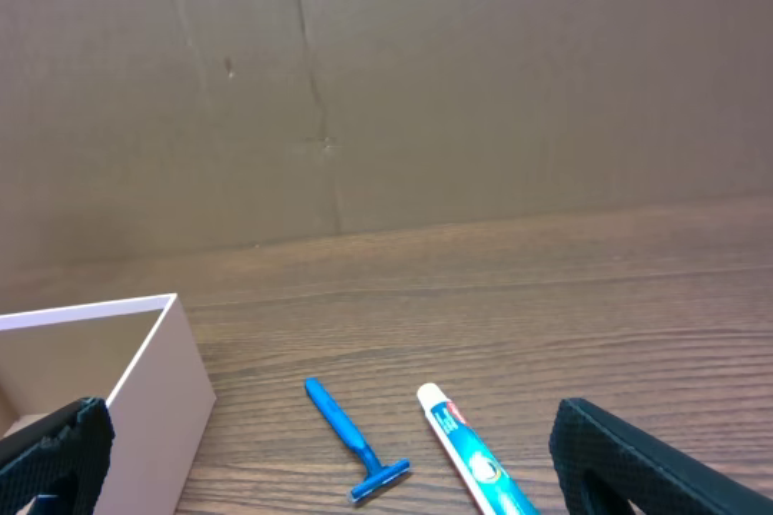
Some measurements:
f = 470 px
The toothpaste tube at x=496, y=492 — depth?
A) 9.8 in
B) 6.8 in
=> A) 9.8 in
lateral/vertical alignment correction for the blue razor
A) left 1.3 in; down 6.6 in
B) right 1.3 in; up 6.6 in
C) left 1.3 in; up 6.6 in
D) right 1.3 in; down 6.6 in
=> D) right 1.3 in; down 6.6 in
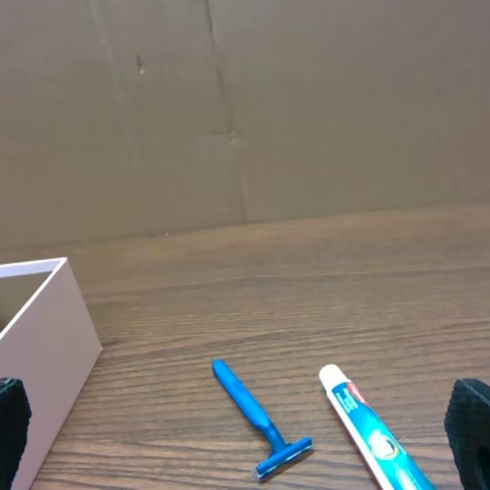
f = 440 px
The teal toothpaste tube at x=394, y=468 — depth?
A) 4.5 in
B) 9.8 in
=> B) 9.8 in
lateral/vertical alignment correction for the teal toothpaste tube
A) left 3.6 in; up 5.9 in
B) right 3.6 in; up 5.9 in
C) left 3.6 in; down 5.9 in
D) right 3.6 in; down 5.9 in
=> D) right 3.6 in; down 5.9 in
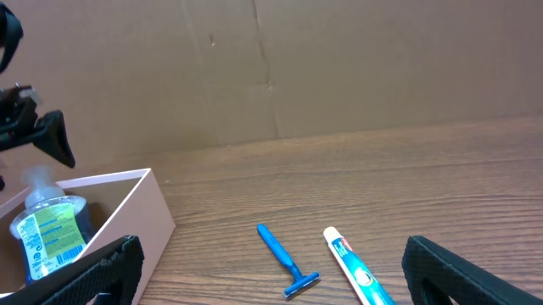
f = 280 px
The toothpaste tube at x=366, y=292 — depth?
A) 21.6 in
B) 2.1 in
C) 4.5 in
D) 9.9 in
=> D) 9.9 in
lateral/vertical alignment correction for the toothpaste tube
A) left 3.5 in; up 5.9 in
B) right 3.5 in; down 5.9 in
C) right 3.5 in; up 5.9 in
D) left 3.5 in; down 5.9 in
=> B) right 3.5 in; down 5.9 in
